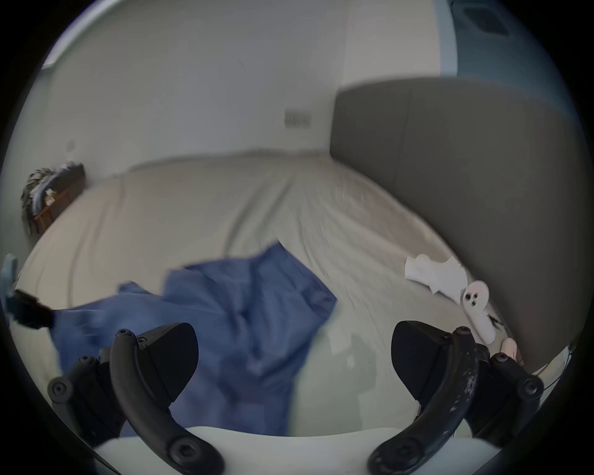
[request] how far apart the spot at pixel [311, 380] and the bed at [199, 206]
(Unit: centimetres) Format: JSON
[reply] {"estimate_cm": 48.4}
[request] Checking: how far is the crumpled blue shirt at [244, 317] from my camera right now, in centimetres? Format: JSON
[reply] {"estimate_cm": 21.5}
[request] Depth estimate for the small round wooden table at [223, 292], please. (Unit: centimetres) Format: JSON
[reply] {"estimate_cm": null}
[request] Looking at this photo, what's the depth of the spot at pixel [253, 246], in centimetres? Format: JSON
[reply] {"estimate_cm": 33.4}
